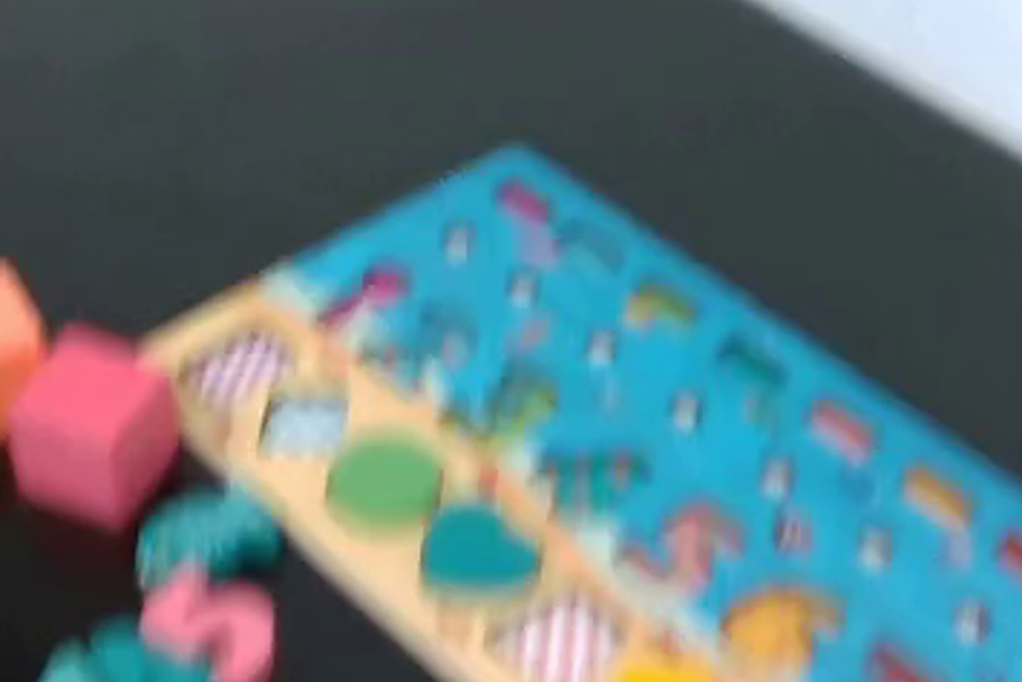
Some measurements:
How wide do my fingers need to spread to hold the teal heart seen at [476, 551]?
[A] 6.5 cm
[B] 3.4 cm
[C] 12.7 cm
[B]
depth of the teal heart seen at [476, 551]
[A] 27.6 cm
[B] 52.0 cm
[B]
